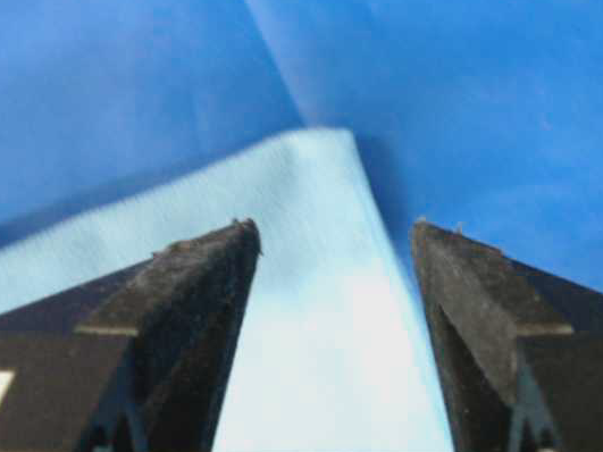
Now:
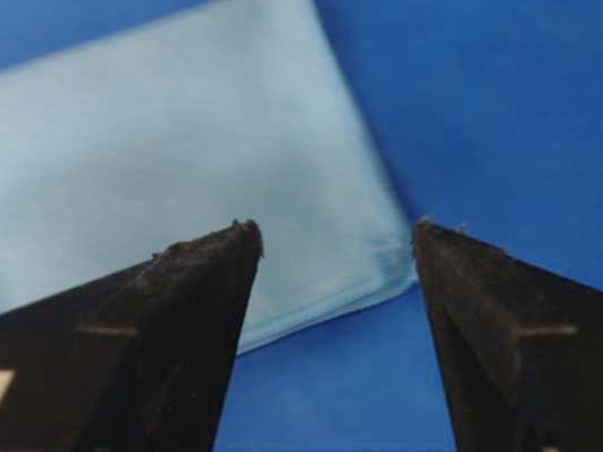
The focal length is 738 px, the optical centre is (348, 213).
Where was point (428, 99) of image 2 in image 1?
hidden
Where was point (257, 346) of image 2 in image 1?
out of view
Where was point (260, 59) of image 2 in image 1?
[291, 247]
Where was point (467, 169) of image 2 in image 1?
hidden
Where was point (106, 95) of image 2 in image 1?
hidden
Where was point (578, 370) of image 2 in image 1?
on the gripper
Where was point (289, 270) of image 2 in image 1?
out of view
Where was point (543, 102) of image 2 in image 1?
out of view
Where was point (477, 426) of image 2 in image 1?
on the gripper
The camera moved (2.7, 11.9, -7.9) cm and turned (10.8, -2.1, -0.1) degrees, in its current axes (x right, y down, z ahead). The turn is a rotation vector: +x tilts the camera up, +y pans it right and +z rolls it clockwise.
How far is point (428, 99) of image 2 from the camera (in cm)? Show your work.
Match in image 1: hidden, so can't triangulate
Depth by eye ~ 30.7 cm
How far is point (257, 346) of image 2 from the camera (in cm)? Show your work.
Match in image 1: out of view, so can't triangulate
Depth by eye ~ 26.5 cm
